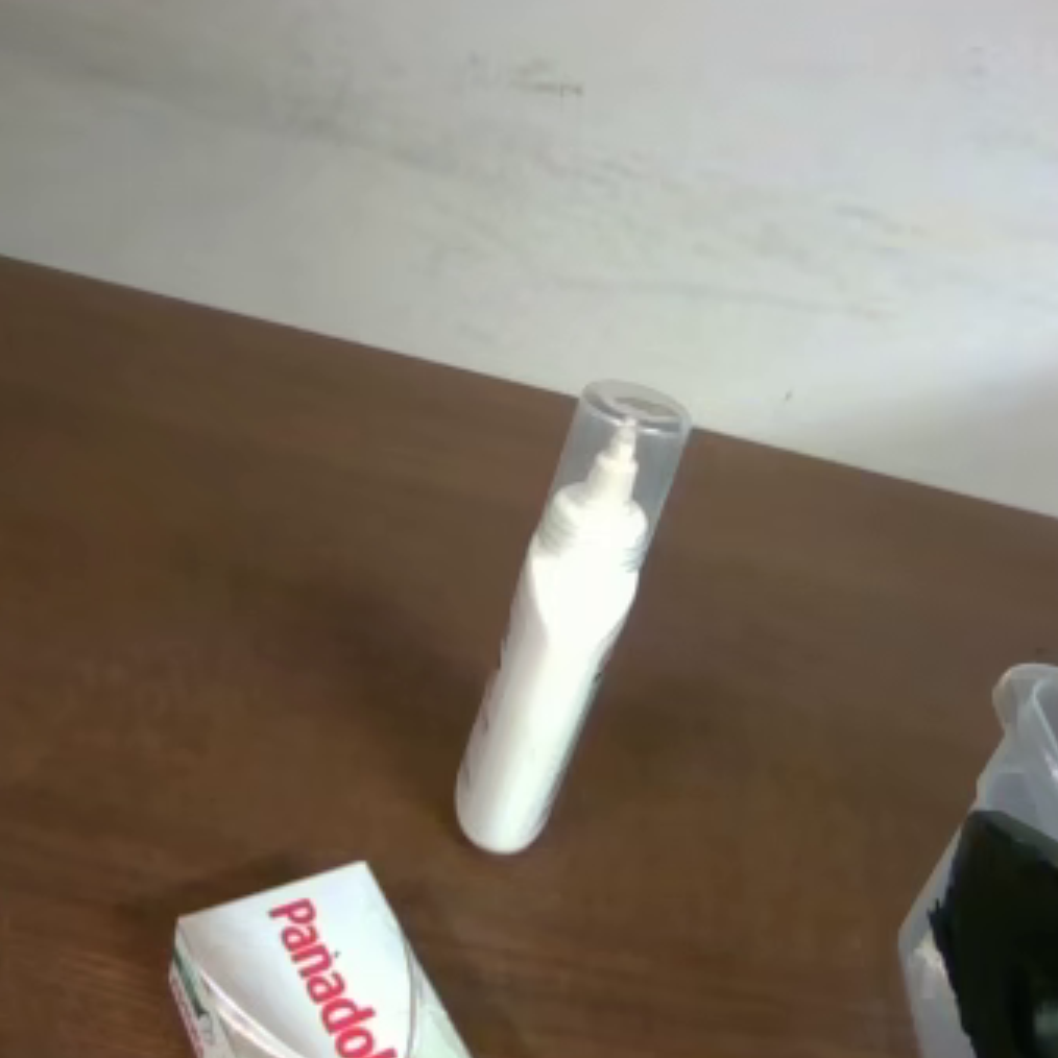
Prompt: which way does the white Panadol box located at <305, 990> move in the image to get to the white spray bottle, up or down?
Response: up

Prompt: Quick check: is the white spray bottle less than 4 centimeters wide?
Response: yes

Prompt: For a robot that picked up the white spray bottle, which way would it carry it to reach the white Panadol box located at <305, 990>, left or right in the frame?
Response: left

